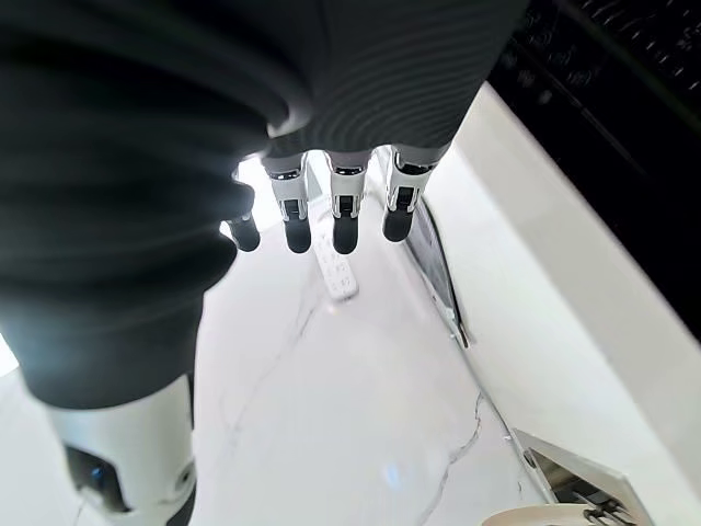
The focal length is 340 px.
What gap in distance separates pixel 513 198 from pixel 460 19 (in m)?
0.194

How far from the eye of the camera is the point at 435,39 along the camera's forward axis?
0.065m

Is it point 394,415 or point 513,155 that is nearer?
point 513,155

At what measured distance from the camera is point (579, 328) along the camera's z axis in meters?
0.199

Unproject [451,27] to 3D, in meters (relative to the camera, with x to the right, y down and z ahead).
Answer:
(0.022, -0.046, 0.063)

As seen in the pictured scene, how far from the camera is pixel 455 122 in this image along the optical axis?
3.70 inches

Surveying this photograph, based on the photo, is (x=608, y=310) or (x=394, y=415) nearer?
(x=608, y=310)

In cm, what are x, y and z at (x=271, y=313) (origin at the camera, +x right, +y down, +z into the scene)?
(-15.8, 8.3, 85.8)

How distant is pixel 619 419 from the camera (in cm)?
19.4

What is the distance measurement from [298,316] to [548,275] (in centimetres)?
66.7

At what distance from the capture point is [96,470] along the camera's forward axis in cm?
6.6

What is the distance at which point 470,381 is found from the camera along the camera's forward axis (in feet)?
2.302

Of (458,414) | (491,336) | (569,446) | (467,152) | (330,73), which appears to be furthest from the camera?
(458,414)

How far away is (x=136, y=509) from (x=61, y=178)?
0.223 feet

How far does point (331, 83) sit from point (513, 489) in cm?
77.7

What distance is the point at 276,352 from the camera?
822 millimetres

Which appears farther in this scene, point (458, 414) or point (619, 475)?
point (458, 414)

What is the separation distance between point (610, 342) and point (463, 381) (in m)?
0.552

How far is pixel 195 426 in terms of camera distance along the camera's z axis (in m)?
0.812

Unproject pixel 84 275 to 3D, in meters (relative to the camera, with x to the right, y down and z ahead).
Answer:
(-0.036, -0.001, 0.050)

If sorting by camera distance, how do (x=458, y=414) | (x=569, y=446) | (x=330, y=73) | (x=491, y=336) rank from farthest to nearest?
(x=458, y=414)
(x=491, y=336)
(x=569, y=446)
(x=330, y=73)

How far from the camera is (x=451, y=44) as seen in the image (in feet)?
0.220

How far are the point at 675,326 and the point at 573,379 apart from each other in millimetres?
66
